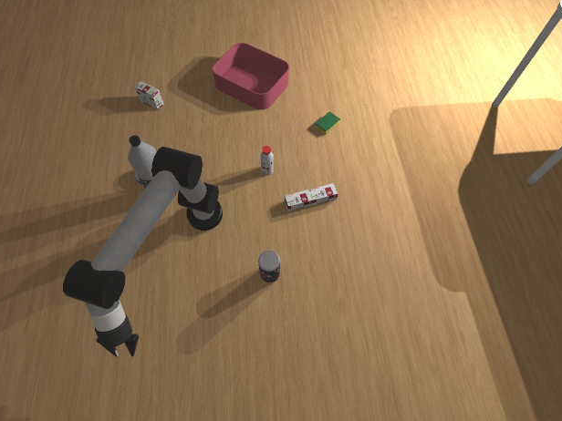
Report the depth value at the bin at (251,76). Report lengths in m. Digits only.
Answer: 1.70
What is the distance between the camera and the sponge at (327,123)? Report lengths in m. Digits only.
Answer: 1.55
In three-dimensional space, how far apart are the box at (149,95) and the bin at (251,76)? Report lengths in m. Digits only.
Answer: 0.44
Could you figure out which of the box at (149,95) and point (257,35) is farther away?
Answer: point (257,35)
